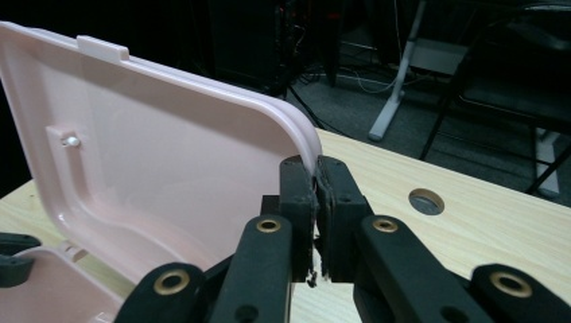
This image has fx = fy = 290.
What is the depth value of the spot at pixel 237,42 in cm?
Around 157 centimeters
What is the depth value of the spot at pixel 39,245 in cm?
Around 23 centimeters
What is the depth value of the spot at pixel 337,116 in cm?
Around 162 centimeters
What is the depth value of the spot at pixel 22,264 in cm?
Around 21 centimeters
